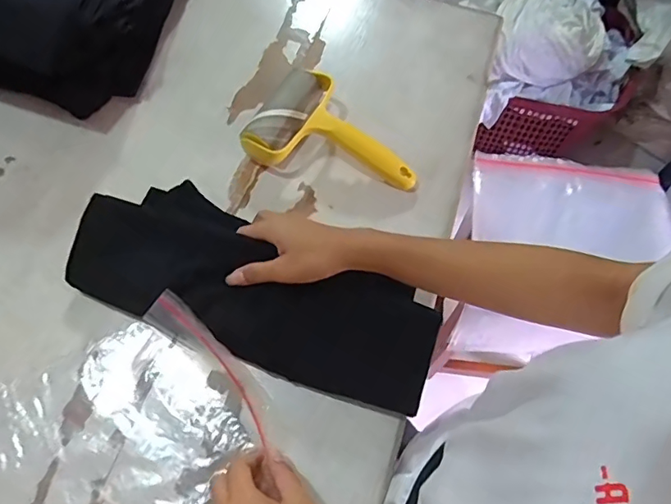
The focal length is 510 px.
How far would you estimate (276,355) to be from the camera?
44.4 cm

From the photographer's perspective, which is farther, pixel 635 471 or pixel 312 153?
pixel 312 153

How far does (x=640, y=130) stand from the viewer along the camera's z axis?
144.6cm

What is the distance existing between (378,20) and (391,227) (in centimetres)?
28.2

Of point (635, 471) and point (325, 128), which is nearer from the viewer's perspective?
point (635, 471)

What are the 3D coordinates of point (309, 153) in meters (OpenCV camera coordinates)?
(-0.028, -0.107, 0.555)

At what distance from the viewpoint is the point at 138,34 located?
591 millimetres

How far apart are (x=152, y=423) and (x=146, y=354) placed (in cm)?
6.1

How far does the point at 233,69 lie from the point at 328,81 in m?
0.132

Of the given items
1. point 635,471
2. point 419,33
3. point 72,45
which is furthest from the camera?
point 419,33

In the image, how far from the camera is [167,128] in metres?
0.566

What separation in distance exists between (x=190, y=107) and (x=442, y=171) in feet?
0.967

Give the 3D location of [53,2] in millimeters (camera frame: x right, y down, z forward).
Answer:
(-273, -241, 494)

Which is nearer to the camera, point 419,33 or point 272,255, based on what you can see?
point 272,255

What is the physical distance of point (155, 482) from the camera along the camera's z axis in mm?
418

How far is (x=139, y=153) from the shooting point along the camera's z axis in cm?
54.6

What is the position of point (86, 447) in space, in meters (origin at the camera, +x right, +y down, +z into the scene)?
(-0.209, 0.164, 0.429)

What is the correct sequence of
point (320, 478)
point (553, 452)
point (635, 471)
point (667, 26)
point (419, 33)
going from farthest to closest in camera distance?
point (667, 26) → point (419, 33) → point (320, 478) → point (553, 452) → point (635, 471)

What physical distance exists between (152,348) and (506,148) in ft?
3.869

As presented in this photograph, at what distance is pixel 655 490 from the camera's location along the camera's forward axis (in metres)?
0.180

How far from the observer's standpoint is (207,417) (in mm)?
439

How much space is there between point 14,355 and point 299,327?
0.866ft

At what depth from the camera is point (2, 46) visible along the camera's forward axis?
1.608 ft
